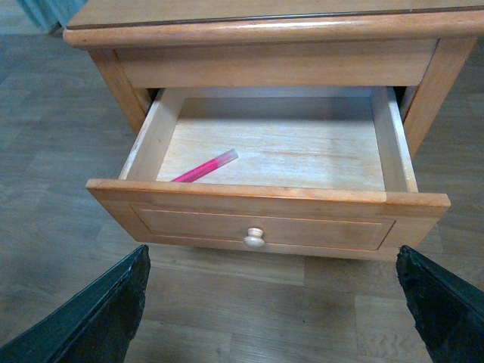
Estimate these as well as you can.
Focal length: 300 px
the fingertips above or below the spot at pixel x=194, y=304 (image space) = Above
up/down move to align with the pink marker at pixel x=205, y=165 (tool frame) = Down: 13 centimetres
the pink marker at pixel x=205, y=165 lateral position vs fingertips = Left: 6 centimetres
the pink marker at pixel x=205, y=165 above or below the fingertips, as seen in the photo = Above
